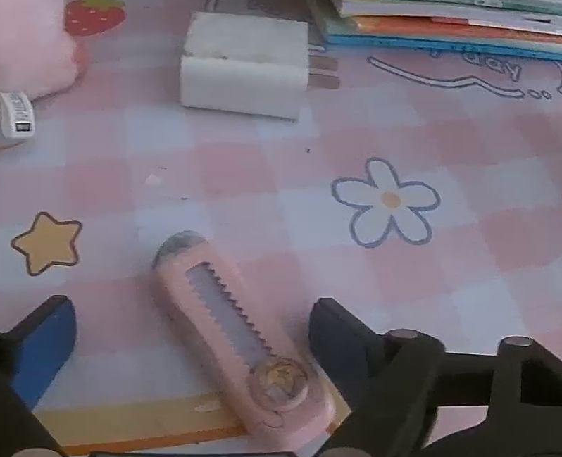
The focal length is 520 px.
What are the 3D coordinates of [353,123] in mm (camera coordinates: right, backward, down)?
(32, -223, -45)

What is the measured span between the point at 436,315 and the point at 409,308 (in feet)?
0.035

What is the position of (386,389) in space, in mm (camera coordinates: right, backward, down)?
(17, -79, 25)

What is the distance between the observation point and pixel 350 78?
23.9 centimetres

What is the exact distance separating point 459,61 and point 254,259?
165 millimetres

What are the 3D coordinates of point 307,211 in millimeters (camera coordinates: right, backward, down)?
(10, -194, -6)

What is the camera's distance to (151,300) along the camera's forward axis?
0.545ft

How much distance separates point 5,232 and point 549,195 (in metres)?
0.228

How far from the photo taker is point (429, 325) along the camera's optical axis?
175mm

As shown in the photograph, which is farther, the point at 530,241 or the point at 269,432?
the point at 530,241

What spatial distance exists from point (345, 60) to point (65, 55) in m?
0.132

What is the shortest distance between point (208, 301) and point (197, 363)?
0.069 ft

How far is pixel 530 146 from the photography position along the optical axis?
0.234m

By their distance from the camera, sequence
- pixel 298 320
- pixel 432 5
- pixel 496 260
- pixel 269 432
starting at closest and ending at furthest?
pixel 269 432, pixel 298 320, pixel 496 260, pixel 432 5

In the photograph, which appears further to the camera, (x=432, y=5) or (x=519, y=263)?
(x=432, y=5)

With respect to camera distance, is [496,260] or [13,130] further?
[496,260]

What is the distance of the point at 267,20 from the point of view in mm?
214

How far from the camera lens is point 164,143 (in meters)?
0.203

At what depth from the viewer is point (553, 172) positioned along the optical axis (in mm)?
226

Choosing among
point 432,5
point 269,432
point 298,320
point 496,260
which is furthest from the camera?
point 432,5

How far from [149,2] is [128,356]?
7.57 inches

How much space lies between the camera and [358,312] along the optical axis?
175 millimetres

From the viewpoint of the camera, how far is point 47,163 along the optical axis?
189 millimetres
